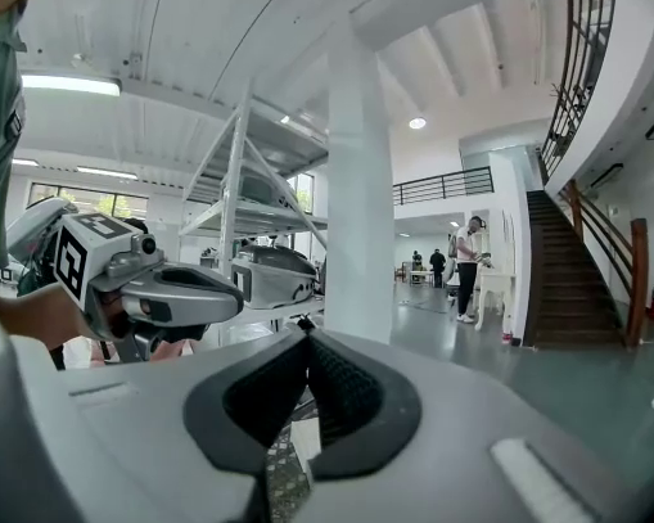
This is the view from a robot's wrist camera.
depth of the spot at pixel (335,198) -> roughly 0.851m
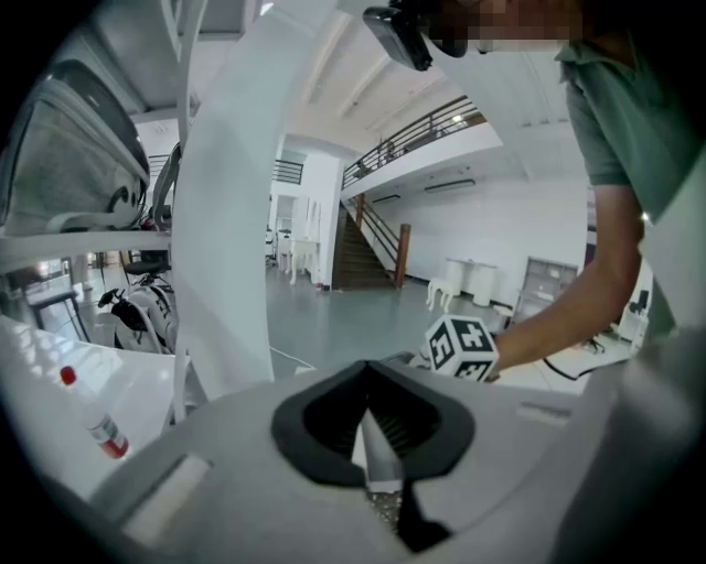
depth of the spot at pixel (228,145) -> roughly 0.251m
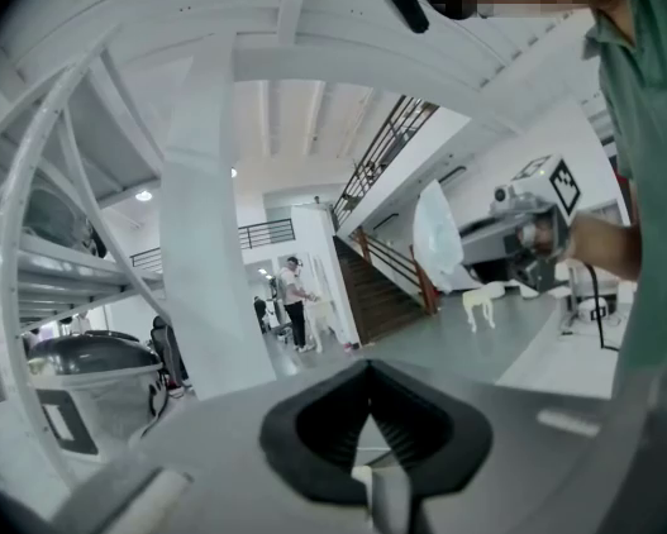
depth of the spot at pixel (519,147) -> roughly 1.879m
